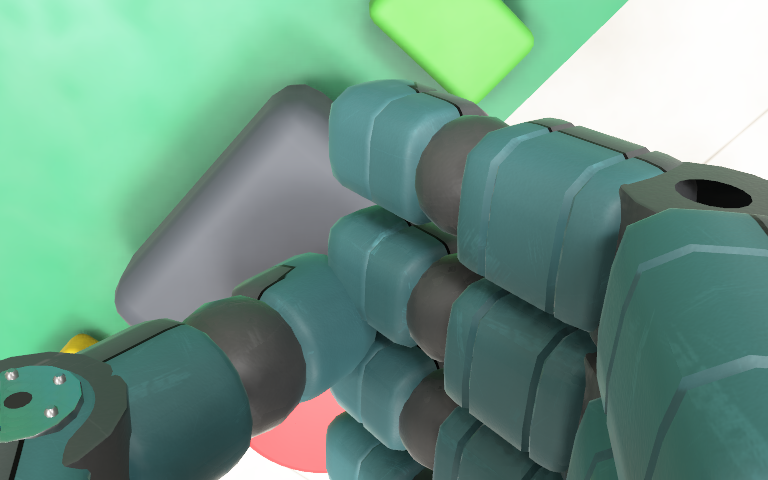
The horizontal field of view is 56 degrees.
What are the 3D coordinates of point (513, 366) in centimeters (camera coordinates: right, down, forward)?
(2.1, 2.1, 12.0)

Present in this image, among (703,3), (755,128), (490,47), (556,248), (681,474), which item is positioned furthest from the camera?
(755,128)

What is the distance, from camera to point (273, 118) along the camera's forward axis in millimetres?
276

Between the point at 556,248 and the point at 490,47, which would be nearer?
the point at 556,248

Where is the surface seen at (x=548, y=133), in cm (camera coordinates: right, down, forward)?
(2.6, -1.7, 11.6)

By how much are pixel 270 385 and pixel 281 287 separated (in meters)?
0.022

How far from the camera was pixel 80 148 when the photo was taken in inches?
12.73

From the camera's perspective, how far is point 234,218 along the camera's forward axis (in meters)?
0.287

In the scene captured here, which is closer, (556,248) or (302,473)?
(556,248)

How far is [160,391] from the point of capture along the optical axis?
121mm

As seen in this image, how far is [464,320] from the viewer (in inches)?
5.01

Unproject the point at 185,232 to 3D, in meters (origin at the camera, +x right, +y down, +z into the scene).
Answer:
(-0.080, -0.003, 0.292)

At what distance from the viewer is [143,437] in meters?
0.117

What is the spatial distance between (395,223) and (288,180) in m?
0.134

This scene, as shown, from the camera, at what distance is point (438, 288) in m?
0.137

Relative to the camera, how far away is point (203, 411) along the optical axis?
0.125 m

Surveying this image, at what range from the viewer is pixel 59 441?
0.106 m

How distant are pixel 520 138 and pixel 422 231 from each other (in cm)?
4.1

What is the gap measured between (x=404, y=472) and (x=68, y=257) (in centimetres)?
24.2

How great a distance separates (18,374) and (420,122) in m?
0.078

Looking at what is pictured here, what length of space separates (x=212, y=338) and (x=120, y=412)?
2.8 centimetres

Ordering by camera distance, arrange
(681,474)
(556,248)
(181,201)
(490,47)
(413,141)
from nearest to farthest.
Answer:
1. (681,474)
2. (556,248)
3. (413,141)
4. (490,47)
5. (181,201)
